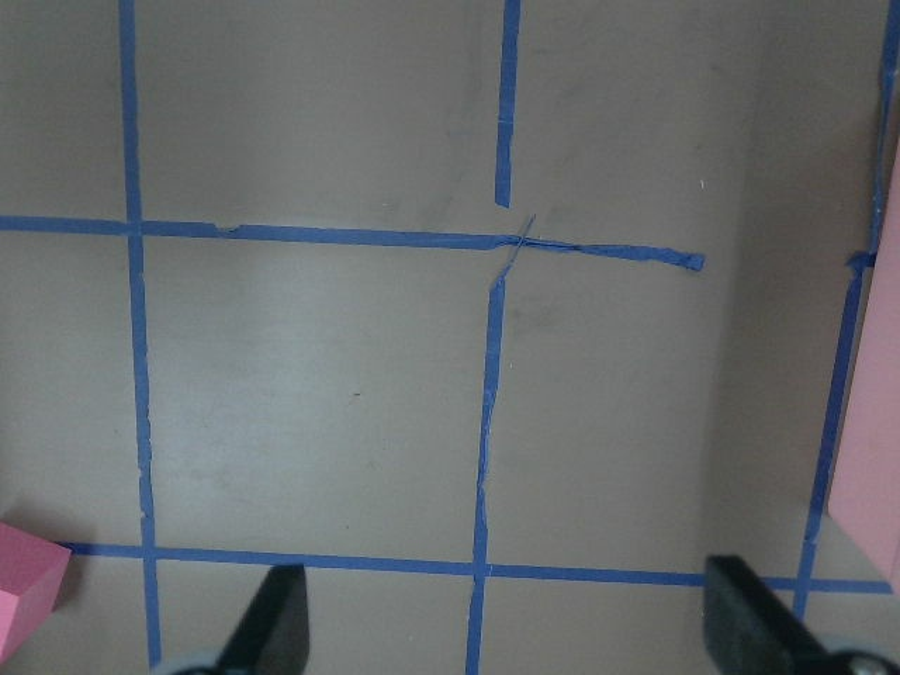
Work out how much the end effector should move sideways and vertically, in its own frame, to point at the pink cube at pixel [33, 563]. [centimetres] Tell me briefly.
Move the gripper 30.4 cm left and 12.6 cm down.
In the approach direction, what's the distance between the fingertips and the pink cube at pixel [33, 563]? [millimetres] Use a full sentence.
Depth-wise, along the approach, the pink cube at pixel [33, 563] lies in front of the fingers by 272 mm.
